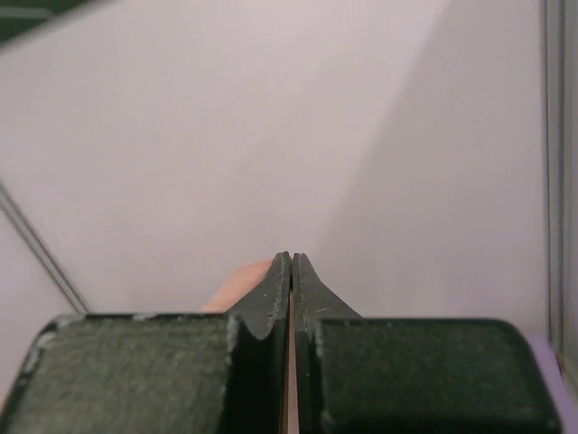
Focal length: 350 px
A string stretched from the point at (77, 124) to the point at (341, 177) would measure 59 centimeters.
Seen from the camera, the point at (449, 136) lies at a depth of 64 centimeters.
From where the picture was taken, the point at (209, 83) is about 66 centimeters away.
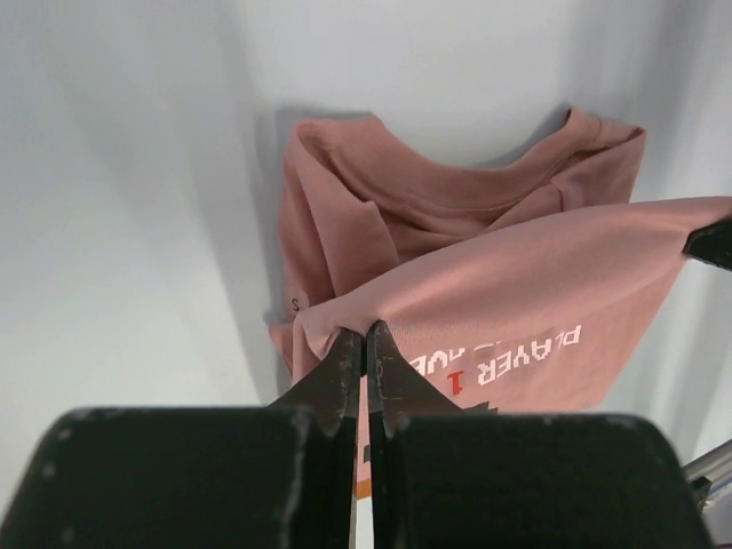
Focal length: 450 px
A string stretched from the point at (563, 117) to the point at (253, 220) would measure 19 centimeters.
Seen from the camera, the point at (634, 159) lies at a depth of 27 centimeters.
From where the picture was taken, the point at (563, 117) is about 26 centimeters away.
